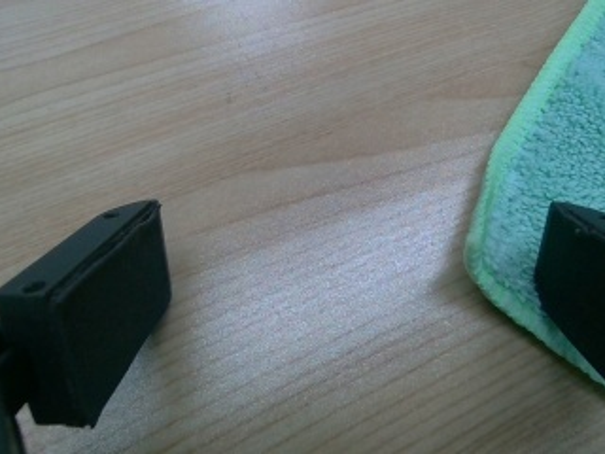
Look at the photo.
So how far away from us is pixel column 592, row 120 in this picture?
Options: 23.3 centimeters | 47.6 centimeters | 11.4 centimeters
11.4 centimeters
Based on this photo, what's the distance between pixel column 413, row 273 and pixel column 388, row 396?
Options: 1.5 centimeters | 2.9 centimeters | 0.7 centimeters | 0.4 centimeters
2.9 centimeters
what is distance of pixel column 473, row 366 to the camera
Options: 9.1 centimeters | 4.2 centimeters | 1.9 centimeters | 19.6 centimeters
9.1 centimeters
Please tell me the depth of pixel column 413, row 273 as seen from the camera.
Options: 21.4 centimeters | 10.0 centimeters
10.0 centimeters
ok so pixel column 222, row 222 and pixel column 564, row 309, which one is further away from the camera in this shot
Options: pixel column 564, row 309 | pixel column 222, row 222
pixel column 222, row 222
